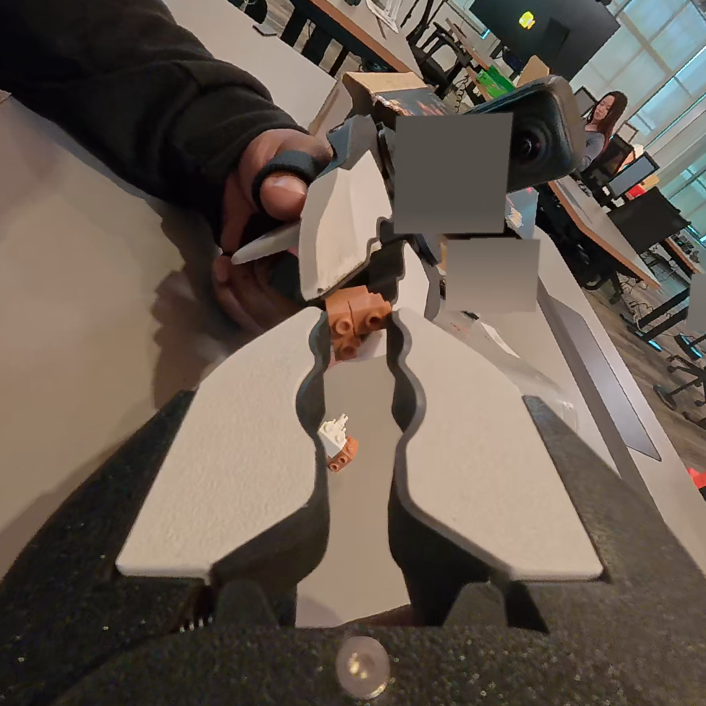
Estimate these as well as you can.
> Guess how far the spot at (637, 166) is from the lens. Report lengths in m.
3.10 m
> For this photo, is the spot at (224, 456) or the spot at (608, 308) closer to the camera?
The spot at (224, 456)
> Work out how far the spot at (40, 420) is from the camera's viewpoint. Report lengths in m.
0.18 m
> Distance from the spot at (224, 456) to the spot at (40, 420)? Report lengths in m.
0.14 m
